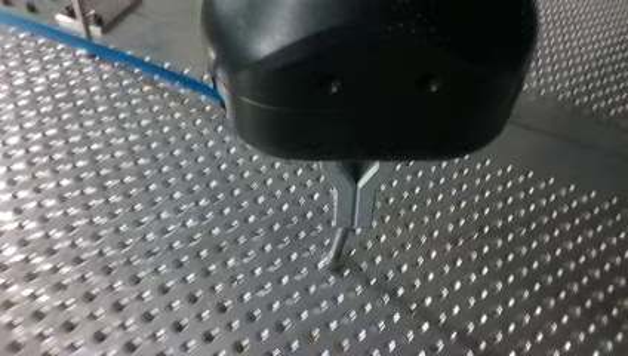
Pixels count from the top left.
Query: Estimate the camera's range to point (233,337).
Result: Roughly 278 mm
Query: Depth estimate for point (289,251), please.
Result: Roughly 323 mm
Query: How distant is point (182,163) from point (233,337)?
Result: Roughly 152 mm
Query: How far are point (289,251) and point (174,224) from each other?
Result: Roughly 86 mm
Query: What distance separates point (182,163) from the camera?
Result: Roughly 364 mm
Query: What's the distance to point (412,178) from the camera position?
Result: Roughly 390 mm
Query: Tell me how far into the scene point (419,245) sits, measured from the camera.
Result: Roughly 343 mm
